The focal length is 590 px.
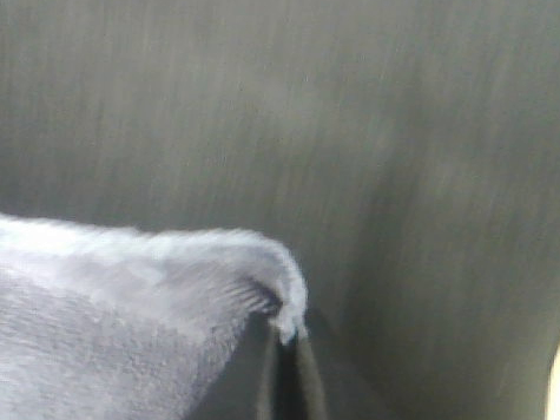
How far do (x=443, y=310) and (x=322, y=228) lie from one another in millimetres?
60

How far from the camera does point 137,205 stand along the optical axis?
20.9 centimetres

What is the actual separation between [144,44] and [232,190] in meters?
0.064

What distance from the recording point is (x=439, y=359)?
23.2 centimetres

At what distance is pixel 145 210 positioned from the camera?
20.9 centimetres

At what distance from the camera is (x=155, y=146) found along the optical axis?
8.47 inches

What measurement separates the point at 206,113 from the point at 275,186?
0.125 ft

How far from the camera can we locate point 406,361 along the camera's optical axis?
228mm

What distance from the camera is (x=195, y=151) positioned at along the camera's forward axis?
8.64 inches

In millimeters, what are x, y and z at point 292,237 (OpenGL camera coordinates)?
(5, -11, -224)

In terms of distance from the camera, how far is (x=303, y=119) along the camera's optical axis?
0.773 ft

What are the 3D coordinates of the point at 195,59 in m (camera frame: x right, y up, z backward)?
(-0.033, 0.058, -0.227)

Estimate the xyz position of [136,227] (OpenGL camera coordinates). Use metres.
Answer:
(-0.050, -0.006, -0.207)

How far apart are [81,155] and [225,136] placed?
0.171ft

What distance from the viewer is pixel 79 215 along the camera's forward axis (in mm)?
203

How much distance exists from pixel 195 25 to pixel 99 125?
0.183 feet

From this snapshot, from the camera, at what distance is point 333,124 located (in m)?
0.239

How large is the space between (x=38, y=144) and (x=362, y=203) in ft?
0.402
